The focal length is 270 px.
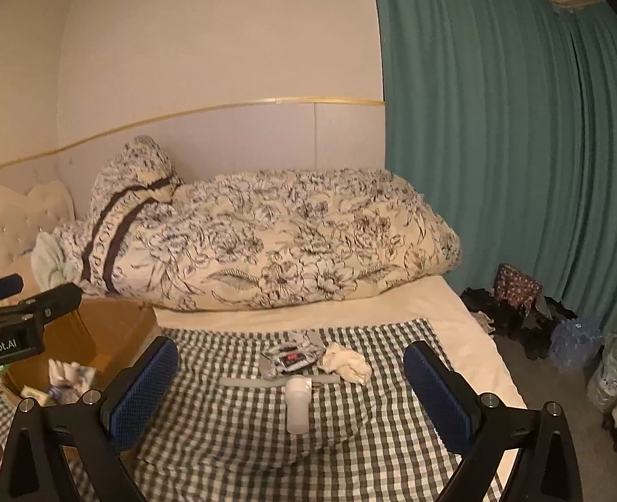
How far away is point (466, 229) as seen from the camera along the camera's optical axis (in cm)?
142.7

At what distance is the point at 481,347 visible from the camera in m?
0.461

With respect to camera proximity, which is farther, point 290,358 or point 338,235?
point 338,235

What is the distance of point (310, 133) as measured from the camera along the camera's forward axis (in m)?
1.208

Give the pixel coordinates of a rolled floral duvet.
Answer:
(275, 248)

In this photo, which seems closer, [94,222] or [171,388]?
[171,388]

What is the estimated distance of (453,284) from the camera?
158.9 cm

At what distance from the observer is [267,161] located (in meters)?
1.260

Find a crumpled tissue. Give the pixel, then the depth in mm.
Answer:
(345, 362), 434 mm

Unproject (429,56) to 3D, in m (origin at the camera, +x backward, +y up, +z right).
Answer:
(-1.046, 1.010, 0.642)

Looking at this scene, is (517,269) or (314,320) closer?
(314,320)

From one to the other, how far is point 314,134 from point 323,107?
0.140 meters

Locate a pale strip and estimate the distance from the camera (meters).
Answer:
(248, 382), 0.434 meters

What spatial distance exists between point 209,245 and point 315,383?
1.352 feet

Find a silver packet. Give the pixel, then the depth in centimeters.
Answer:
(290, 356), 43.4 centimeters

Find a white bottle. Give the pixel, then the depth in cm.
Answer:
[297,400], 37.4 cm

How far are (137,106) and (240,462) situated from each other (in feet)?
5.332

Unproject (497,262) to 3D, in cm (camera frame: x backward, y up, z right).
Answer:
(-154.3, -6.3, 130.1)

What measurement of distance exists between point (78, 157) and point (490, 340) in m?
2.182

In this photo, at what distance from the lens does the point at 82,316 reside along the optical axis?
0.412 m

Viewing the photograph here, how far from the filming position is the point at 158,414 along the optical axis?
0.346m

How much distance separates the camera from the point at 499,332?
1337 millimetres
